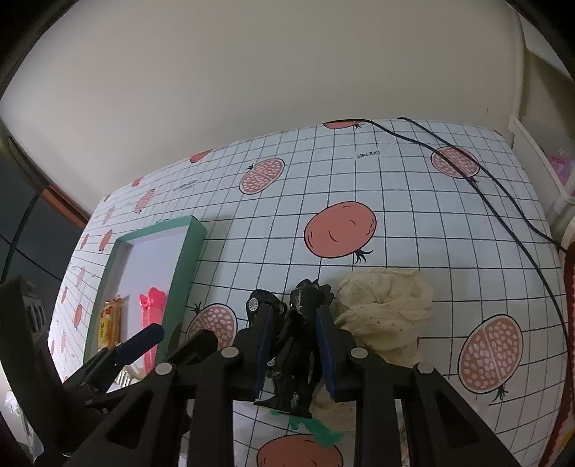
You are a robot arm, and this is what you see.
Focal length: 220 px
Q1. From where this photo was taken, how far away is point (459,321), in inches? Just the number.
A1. 5.1

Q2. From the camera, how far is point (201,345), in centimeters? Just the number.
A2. 12.1

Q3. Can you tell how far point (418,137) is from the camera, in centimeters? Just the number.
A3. 23.8

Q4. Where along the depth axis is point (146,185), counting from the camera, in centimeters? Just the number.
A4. 48.1

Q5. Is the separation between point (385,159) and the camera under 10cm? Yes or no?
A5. No

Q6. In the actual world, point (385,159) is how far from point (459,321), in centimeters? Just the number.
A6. 20.0

